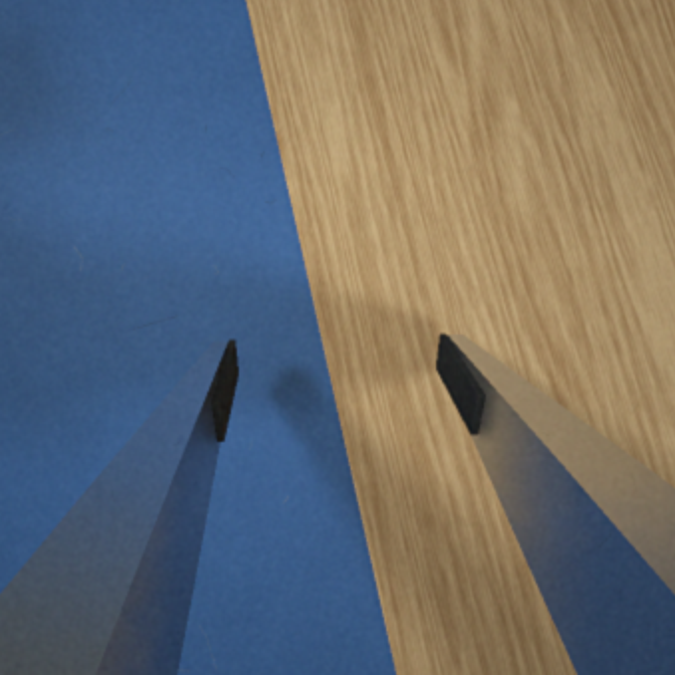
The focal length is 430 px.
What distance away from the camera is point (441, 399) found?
5.48 inches

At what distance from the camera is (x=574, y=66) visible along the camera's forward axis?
0.137 m

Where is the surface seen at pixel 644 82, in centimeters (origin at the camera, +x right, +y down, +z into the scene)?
(9.3, -7.9, 13.5)

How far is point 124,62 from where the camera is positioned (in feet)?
0.493

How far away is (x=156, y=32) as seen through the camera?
0.490ft

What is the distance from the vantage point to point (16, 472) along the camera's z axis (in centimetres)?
15.1

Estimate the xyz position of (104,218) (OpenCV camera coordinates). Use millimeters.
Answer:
(-88, -46, 150)

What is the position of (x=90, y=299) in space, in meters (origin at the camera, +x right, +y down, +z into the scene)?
(-0.092, -0.015, 0.150)

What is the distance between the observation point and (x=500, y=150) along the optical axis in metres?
0.138

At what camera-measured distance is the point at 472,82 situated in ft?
0.457

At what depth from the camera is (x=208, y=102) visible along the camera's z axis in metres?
0.147

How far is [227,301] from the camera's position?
5.74 inches

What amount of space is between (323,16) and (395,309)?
4.20 inches
